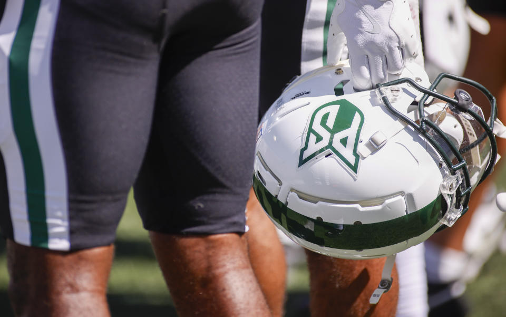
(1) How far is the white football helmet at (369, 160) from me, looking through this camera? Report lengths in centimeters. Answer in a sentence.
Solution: The estimated depth of the white football helmet at (369, 160) from the camera is 125.8cm.
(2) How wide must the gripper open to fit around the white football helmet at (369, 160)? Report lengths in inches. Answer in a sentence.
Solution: Edge to edge, the white football helmet at (369, 160) spans 10.2in.
